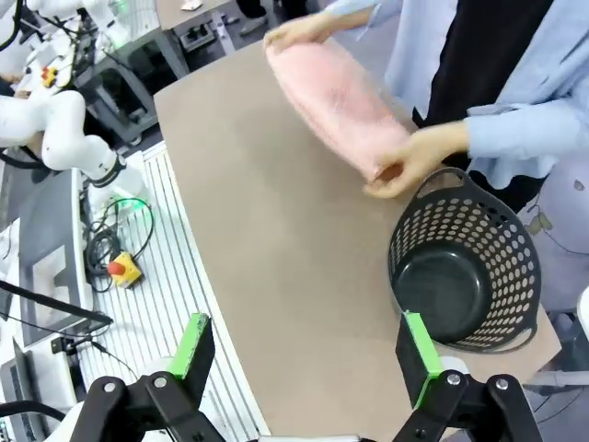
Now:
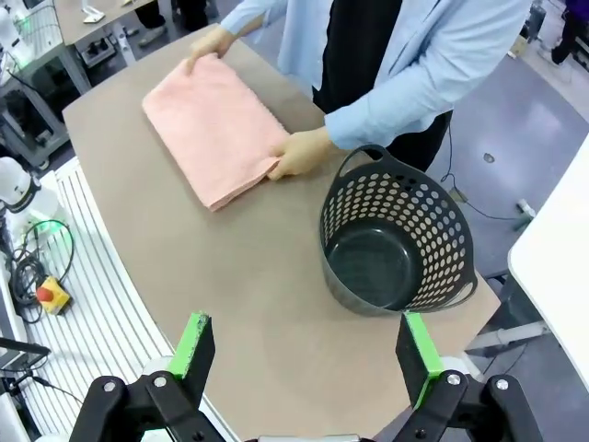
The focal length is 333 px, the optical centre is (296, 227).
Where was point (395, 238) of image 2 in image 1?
[469, 266]
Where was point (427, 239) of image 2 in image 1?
[500, 272]
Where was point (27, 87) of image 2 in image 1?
[122, 67]
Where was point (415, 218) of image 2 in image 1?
[492, 248]
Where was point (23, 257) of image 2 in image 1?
[101, 229]
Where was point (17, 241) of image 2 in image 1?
[97, 214]
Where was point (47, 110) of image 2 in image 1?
[142, 89]
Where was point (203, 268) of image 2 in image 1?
[274, 267]
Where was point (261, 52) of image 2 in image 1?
[361, 56]
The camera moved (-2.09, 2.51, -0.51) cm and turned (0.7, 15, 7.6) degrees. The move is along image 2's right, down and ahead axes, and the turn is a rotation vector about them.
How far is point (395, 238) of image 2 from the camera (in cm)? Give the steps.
Match in image 1: (469, 266)
Lens distortion: too large to triangulate
Depth by eye ≈ 67.3 cm
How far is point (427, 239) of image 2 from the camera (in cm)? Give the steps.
Match in image 1: (500, 272)
Lens distortion: too large to triangulate
Depth by eye ≈ 60.2 cm
